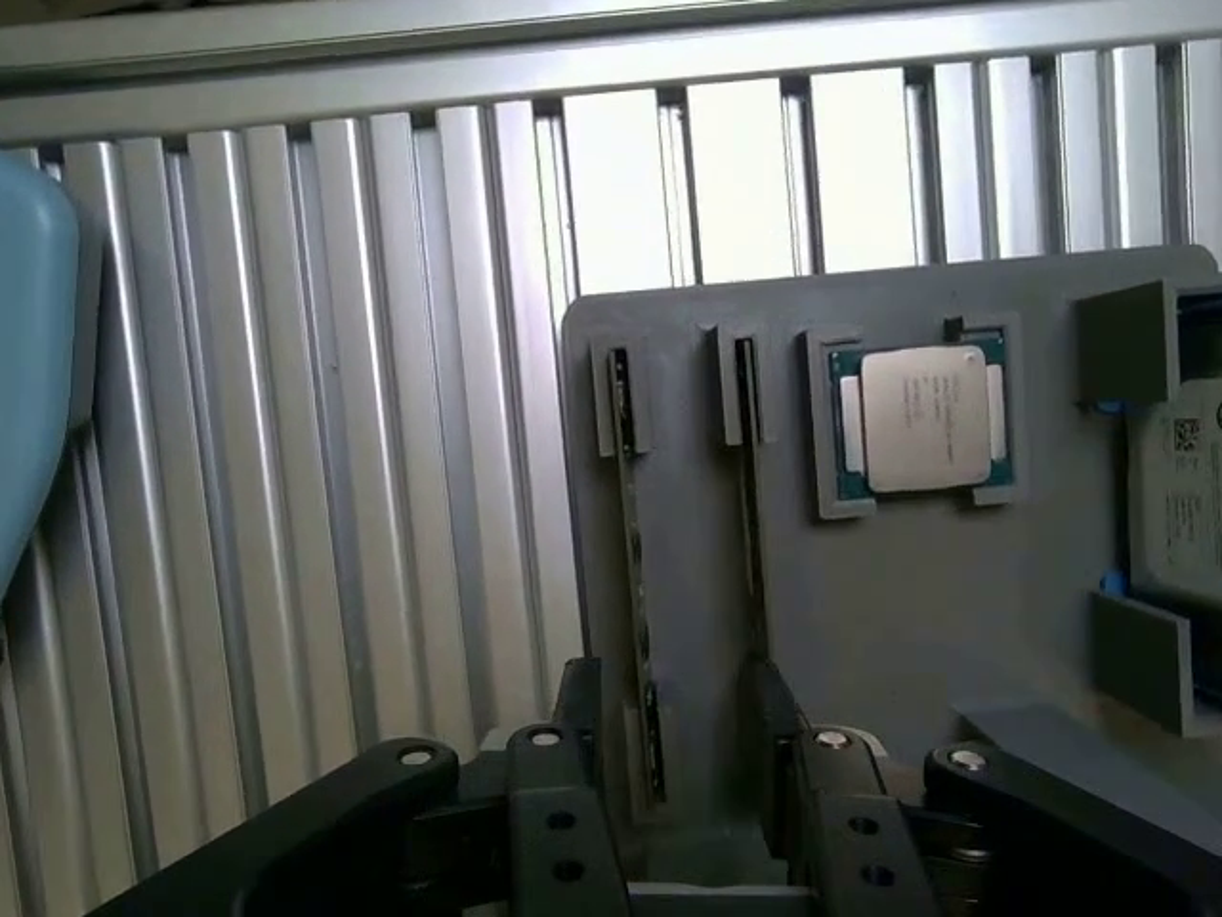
(1) How about the processor chip at [930, 438], does it exceed 2 centimeters across? Yes or no?
Solution: Yes.
(2) What's the range from the camera to the processor chip at [930, 438]? Roughly is fine. Reply in plain English.
Solution: The camera is 22 centimeters from the processor chip at [930, 438].
